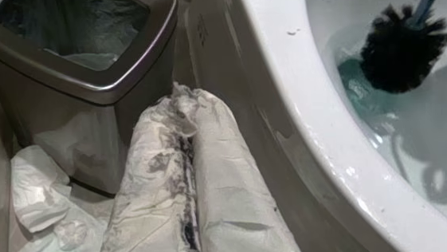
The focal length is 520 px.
> depth from camera for the toilet bowl @ (x=261, y=6)
Answer in metres. Answer in JSON.
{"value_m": 0.459}
> i need the depth for the spot at pixel (x=62, y=126)
Answer in metres. Answer in JSON.
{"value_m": 0.633}
> From this vantage point, how far off is the spot at pixel (x=21, y=166)? Answer in metres. Answer in JSON.
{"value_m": 0.746}
> Is it the spot at pixel (x=47, y=26) or the spot at pixel (x=296, y=119) that's closer to the camera? Answer in JSON.
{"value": "spot at pixel (x=296, y=119)"}
